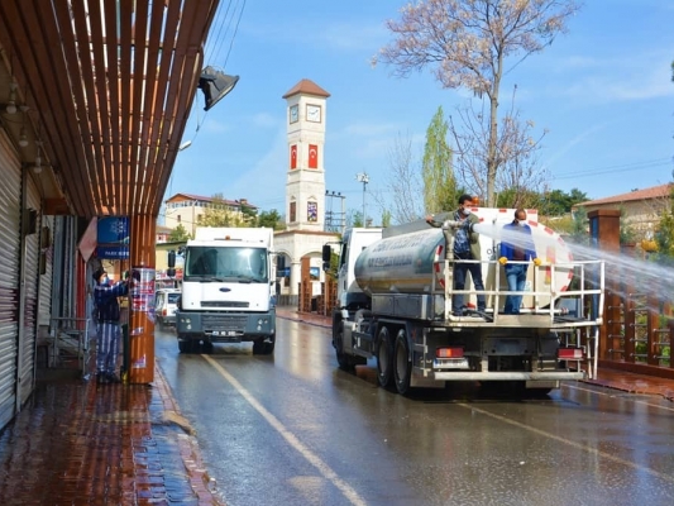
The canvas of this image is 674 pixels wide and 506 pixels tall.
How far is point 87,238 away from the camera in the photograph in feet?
69.9

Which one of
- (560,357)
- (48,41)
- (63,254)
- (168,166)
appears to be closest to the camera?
(48,41)

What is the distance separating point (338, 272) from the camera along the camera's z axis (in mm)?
20100

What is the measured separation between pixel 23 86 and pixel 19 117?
4.58 ft

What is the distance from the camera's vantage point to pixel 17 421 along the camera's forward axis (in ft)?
34.3

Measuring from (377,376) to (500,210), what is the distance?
167 inches

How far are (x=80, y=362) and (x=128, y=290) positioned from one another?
111 inches

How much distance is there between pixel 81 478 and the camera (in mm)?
7327

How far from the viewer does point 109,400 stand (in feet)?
41.3

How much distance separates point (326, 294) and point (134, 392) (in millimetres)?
35288

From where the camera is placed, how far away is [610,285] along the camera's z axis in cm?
1915

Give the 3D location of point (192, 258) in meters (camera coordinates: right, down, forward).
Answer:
(-3.63, 0.14, 22.18)

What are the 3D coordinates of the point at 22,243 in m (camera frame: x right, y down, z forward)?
(-3.93, -0.12, 11.05)

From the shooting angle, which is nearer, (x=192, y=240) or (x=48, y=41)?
(x=48, y=41)

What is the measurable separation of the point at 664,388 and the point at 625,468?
24.3ft

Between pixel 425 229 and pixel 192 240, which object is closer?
pixel 425 229

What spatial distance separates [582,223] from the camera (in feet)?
93.4

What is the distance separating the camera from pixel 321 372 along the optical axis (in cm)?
1825

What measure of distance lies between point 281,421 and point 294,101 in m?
61.0

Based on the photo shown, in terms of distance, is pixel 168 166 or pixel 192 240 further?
pixel 192 240

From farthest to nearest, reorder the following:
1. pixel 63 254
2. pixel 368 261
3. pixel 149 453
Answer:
pixel 63 254 → pixel 368 261 → pixel 149 453

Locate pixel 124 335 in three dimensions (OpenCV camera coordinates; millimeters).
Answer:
(-3802, 1483, 15792)

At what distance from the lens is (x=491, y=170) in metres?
26.4
